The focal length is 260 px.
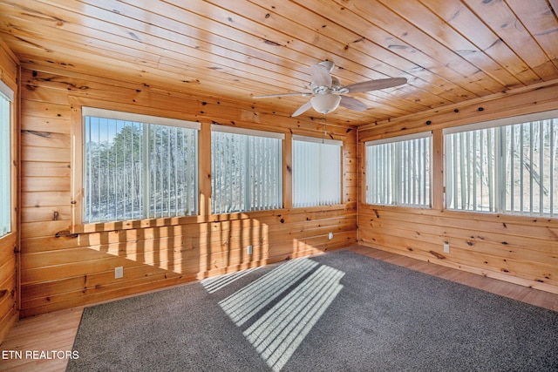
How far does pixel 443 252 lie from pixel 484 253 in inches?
21.1

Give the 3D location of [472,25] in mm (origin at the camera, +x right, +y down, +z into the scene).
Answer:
(1422, -1176, 1879)

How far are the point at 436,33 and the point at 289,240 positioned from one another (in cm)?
330

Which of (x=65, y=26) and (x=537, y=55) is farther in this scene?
(x=537, y=55)

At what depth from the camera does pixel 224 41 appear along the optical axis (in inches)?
82.0

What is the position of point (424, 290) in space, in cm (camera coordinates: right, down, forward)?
(171, 123, 302)

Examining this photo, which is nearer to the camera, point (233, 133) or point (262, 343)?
point (262, 343)

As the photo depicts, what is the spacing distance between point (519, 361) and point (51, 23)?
4.11 metres

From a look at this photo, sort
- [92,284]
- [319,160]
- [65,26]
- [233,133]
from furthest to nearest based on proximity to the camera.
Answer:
1. [319,160]
2. [233,133]
3. [92,284]
4. [65,26]

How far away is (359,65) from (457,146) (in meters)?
2.35

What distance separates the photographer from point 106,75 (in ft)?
9.08

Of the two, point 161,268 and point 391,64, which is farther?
point 161,268

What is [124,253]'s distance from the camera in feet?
9.64

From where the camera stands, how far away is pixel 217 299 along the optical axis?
9.30ft

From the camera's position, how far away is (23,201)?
96.7 inches

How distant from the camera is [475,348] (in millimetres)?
1958

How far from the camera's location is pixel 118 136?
289 cm

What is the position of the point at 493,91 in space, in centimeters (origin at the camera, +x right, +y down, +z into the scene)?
(274, -120, 327)

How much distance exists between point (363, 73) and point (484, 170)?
7.59 feet

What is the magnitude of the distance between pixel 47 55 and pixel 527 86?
514 centimetres

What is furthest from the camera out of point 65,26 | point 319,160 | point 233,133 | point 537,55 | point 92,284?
point 319,160

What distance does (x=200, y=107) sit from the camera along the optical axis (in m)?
3.45

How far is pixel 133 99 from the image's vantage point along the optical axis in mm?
2998
